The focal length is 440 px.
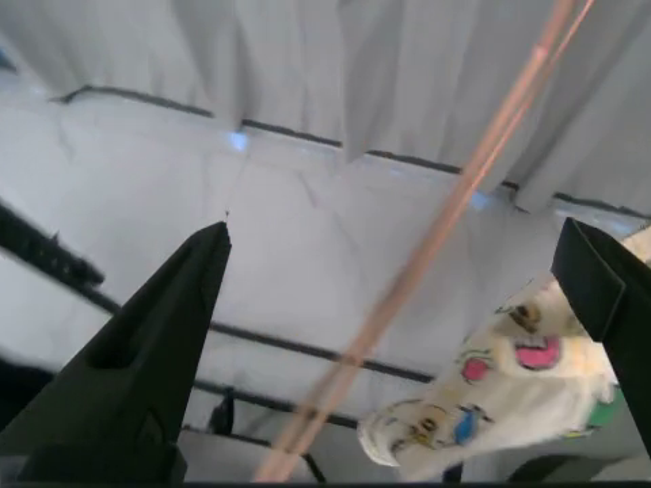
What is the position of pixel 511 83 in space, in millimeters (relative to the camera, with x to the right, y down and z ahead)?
(440, -380, 1007)

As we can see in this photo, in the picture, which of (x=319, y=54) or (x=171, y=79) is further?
(x=171, y=79)

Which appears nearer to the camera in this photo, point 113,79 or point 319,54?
point 319,54

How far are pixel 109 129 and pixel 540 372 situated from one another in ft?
4.86

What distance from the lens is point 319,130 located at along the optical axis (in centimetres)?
133.1

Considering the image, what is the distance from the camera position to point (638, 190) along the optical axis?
1158 millimetres

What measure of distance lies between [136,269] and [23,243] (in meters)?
0.63

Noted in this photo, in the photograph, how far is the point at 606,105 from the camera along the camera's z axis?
0.89 m

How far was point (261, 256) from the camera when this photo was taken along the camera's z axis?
122.9 cm

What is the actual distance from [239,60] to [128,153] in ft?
1.51

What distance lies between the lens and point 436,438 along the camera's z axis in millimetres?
238

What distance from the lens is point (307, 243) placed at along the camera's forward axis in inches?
48.85

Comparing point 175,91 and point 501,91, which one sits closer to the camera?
point 501,91

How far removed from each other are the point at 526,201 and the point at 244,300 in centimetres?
83.7

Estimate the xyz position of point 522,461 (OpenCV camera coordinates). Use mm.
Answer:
(468, 518, 1004)

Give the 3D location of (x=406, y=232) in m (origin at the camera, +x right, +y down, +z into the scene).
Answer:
(0.230, -0.033, 1.243)

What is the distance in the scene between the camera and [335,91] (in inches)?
46.82

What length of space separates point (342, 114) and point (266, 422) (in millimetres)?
804

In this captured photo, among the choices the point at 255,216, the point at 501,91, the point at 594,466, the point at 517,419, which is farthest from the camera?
the point at 255,216

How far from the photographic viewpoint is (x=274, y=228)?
1.26 metres

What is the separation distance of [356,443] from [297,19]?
1009 millimetres

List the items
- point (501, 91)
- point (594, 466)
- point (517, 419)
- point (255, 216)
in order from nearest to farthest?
1. point (517, 419)
2. point (594, 466)
3. point (501, 91)
4. point (255, 216)

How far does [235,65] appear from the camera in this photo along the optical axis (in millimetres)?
1201
